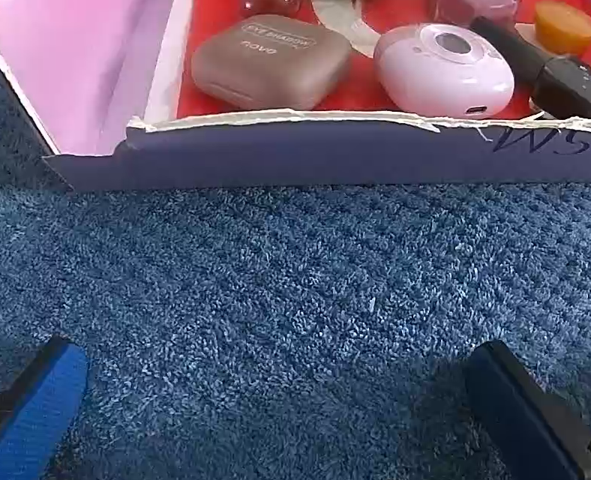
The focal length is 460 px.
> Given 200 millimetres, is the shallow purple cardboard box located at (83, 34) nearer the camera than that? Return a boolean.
true
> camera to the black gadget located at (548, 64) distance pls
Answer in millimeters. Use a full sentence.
The black gadget located at (548, 64) appears at a camera distance of 159 millimetres.
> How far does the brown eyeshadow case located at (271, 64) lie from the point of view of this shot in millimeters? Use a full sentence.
The estimated depth of the brown eyeshadow case located at (271, 64) from the camera is 143 millimetres.
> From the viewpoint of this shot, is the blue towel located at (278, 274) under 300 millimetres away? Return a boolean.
true
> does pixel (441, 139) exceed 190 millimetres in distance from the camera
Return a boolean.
false
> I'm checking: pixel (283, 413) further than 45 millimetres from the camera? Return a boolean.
true
